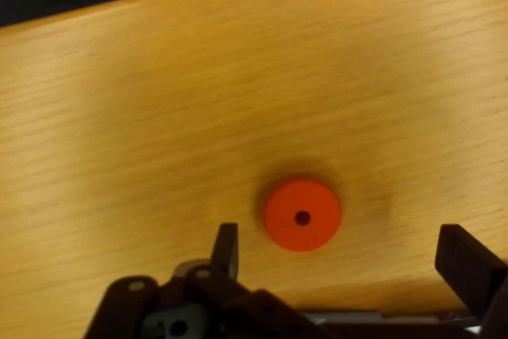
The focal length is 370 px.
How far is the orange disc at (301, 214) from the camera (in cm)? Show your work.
True size ≈ 3.5 cm
Endpoints: (275, 241), (328, 187)
Size in pixels = √((328 - 275)² + (241 - 187)²) = 76 px
Distance = focal length × true size / size in pixels = 370 × 3.5 / 76 = 17.0 cm
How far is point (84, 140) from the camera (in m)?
0.164
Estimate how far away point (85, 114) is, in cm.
16.1
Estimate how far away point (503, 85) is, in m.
0.166
